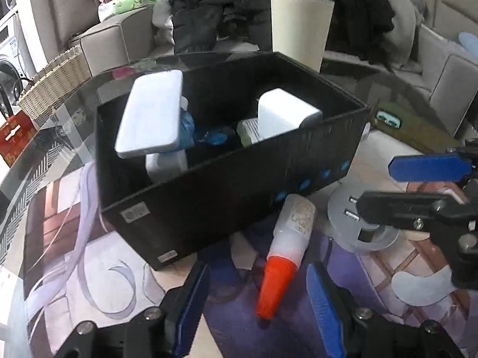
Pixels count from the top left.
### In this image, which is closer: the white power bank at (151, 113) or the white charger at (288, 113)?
The white power bank

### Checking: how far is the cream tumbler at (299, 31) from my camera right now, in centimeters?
24.3 cm

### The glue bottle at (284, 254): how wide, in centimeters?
2.1 cm

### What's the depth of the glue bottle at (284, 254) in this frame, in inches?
5.5 in

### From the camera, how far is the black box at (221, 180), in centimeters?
12.2 cm

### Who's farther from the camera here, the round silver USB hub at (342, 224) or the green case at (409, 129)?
The green case

